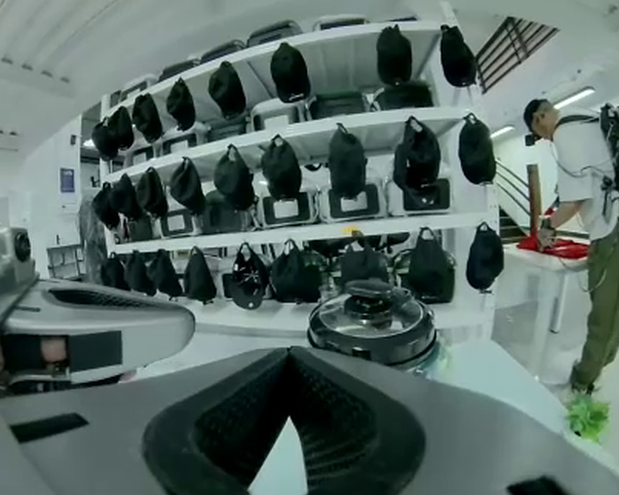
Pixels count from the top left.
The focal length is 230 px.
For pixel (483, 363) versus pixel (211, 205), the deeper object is pixel (211, 205).
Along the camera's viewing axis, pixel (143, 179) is 92.9 cm out.
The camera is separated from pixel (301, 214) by 111.0 cm.
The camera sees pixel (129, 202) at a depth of 99.1 cm.
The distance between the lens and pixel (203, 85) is 96.7 cm.
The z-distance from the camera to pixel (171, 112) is 84.8 cm.
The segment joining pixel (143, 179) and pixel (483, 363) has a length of 148.1 cm.
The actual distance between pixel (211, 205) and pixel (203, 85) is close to 64.5 cm.
